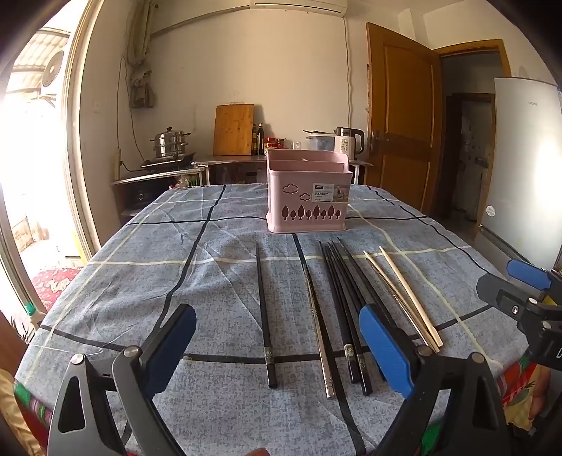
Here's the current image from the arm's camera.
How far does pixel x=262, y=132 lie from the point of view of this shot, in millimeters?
about 1565 millimeters

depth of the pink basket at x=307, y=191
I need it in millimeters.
about 358 millimeters

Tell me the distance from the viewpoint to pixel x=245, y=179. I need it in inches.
about 65.2 inches

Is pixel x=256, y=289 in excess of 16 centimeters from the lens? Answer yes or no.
yes

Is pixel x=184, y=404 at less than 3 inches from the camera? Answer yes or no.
no

